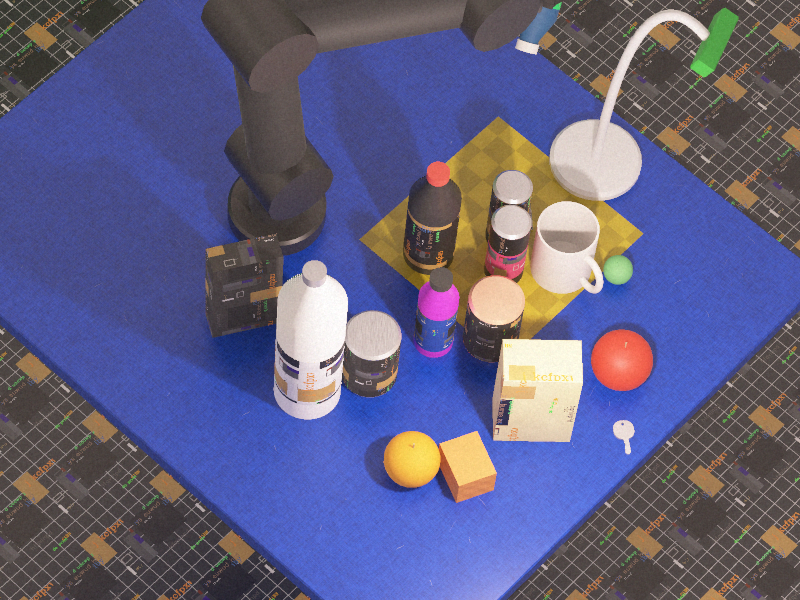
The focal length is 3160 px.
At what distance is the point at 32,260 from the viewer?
422.0cm

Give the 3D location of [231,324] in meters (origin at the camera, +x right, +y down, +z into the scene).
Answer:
(-0.222, 0.032, 4.159)

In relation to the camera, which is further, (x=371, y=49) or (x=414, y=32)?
(x=371, y=49)

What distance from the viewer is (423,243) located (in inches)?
164.33

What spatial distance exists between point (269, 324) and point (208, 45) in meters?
0.453

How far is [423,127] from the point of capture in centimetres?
435.8

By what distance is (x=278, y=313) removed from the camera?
3.945 meters

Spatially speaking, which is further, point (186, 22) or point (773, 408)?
point (773, 408)

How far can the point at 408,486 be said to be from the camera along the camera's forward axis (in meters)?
4.056

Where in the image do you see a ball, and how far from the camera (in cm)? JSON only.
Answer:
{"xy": [618, 269], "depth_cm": 421.9}

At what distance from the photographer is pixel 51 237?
4.239 meters

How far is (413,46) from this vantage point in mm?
4424

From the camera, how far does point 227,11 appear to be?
382.5 cm

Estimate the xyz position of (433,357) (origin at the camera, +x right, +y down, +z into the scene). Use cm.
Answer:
(4.4, 7.6, 418.0)

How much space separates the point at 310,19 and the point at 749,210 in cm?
173.2

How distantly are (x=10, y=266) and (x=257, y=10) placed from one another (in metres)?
0.610

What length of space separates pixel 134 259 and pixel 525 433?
0.579 metres
